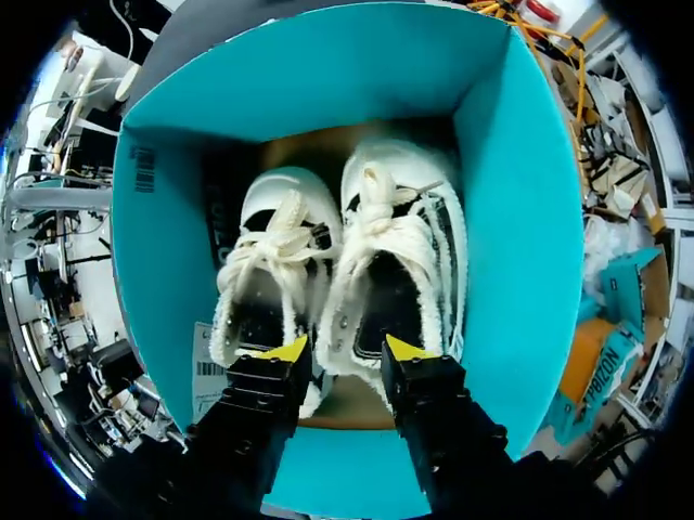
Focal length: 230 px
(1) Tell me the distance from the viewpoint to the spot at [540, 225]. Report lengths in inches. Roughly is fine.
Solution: 3in.
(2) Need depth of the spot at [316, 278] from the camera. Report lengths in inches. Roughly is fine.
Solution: 7in.
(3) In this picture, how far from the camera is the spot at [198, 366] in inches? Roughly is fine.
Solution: 7in.
